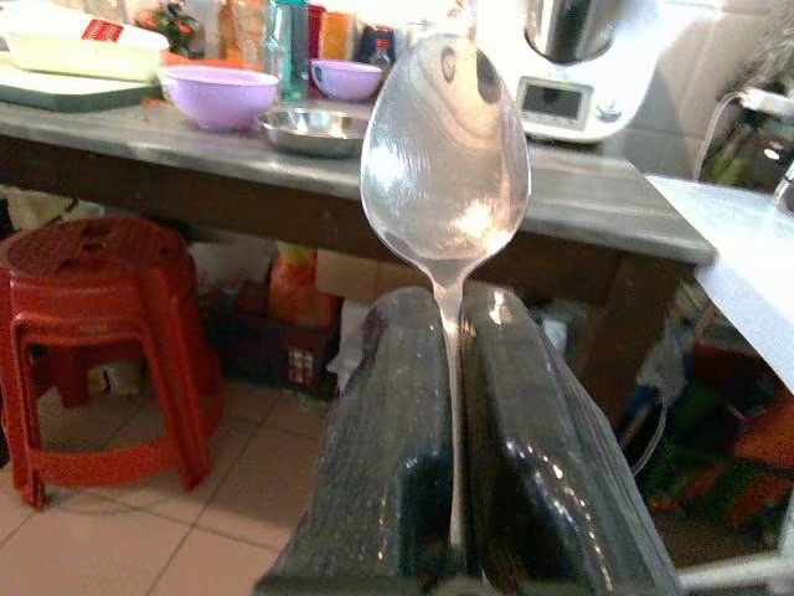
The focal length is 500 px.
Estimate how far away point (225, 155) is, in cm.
54.0
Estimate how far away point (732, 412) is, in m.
0.888
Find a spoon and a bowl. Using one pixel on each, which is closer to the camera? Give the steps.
Spoon: pixel (444, 162), depth ~ 11.6 cm
Bowl: pixel (211, 106), depth ~ 59.9 cm
Comparison: 11.6 < 59.9
Closer: spoon
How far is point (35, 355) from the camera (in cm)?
87.1
